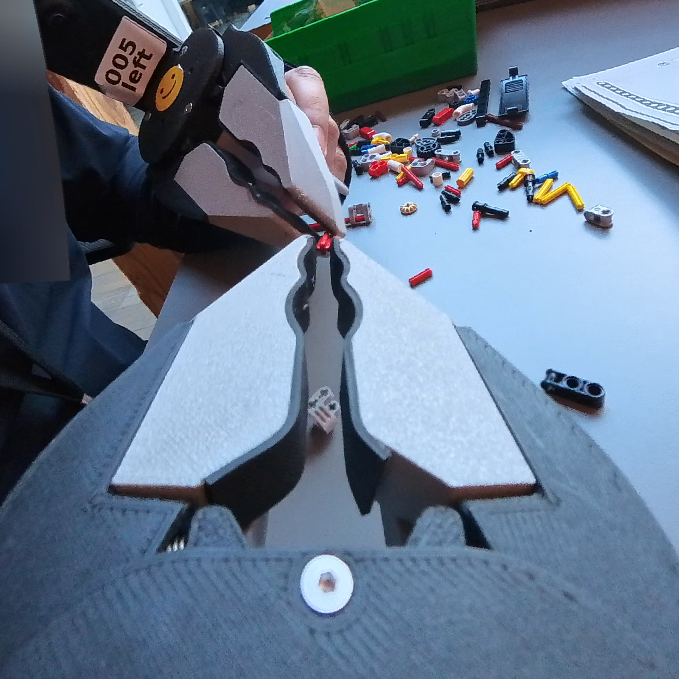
- How far is the spot at (498, 412) from where the picture was taken in cm? A rough figure will do. Tell me briefly.
- Looks like 8 centimetres.
- Tell me the distance from the viewpoint to the spot at (638, 181). Answer in cm. A rough figure will do. Answer in a sentence.
- The camera is 26 centimetres from the spot at (638, 181).
- does the spot at (275, 101) exceed 10 centimetres in distance from the camera
True or false?
- True.
- what is the distance from camera to the spot at (633, 6) minus the distance to the spot at (660, 621)
Answer in cm. A rough figure will do. Tell me briefly.
- 38 centimetres.
- What depth does the camera see the spot at (571, 361) at in cm? A rough figure will do. Tell me briefly.
- Around 20 centimetres.
